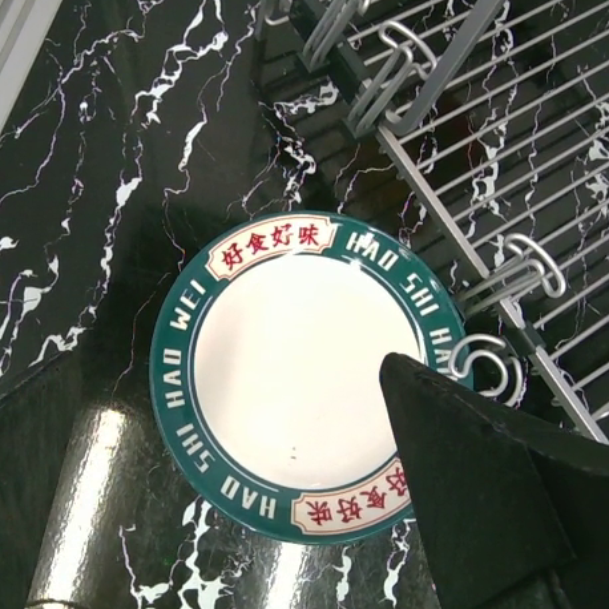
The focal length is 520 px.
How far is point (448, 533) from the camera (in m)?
0.106
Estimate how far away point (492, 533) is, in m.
0.088
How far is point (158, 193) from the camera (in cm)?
41.0
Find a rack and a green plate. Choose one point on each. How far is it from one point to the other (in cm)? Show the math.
Rack: at (509, 96), depth: about 45.9 cm
Green plate: at (279, 323), depth: about 33.2 cm
Offset across the image: about 29.3 cm
Depth offset = 45.9 - 33.2 = 12.7 cm
Straight-line distance = sqrt(offset across the image^2 + depth offset^2) = sqrt(29.3^2 + 12.7^2) = 31.9 cm
